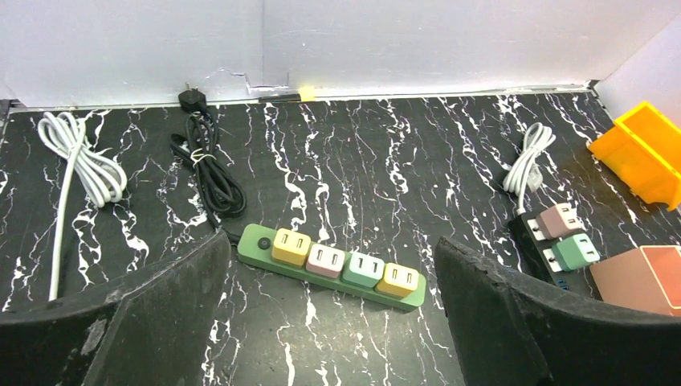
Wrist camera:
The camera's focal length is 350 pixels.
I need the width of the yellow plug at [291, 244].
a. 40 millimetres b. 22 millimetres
a
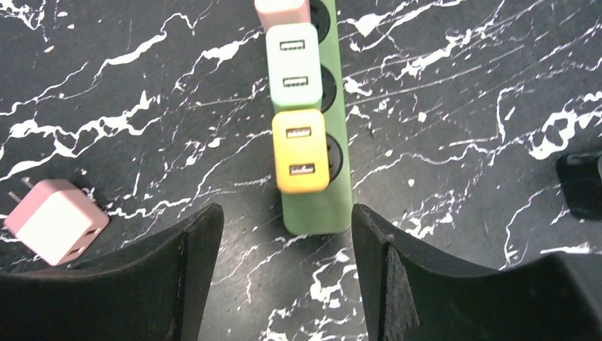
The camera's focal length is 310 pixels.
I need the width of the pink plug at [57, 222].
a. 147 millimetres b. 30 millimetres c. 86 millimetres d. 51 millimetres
d
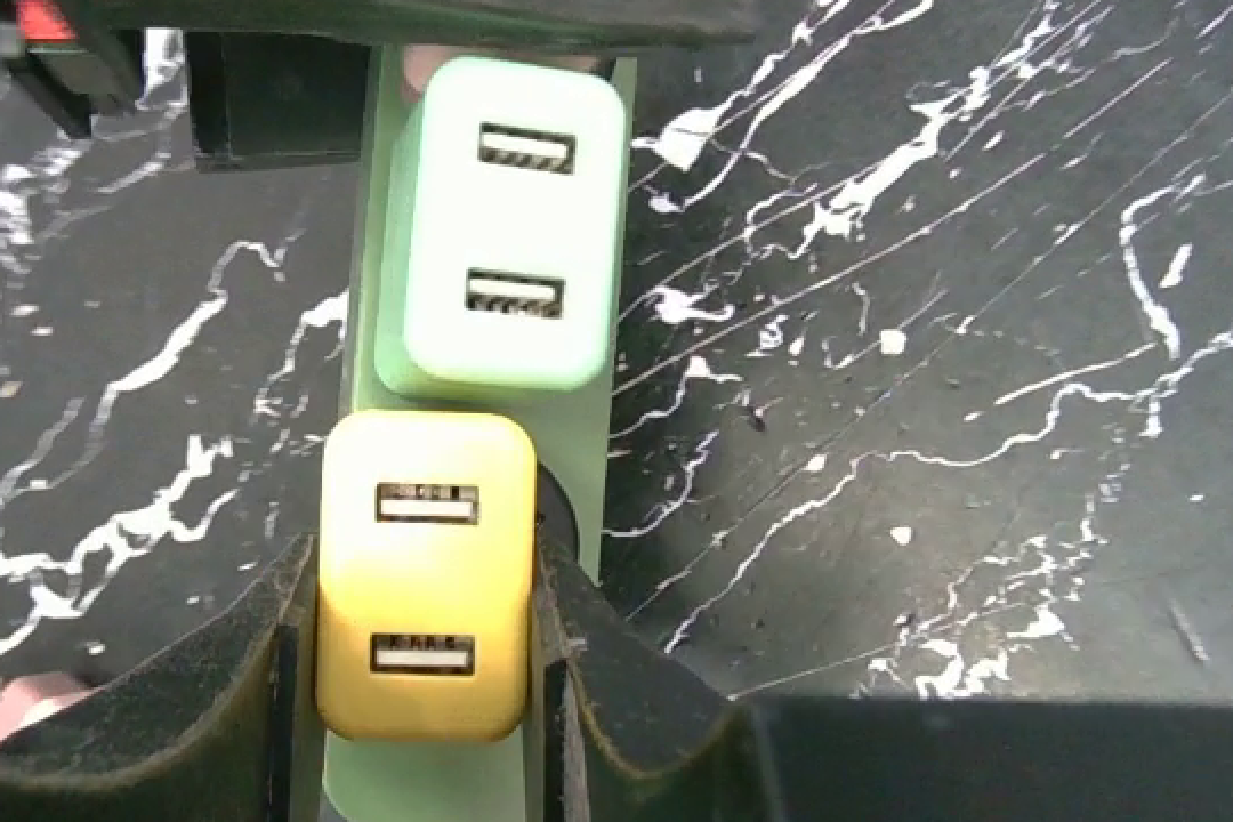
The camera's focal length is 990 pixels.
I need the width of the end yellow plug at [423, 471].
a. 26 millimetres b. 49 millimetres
a
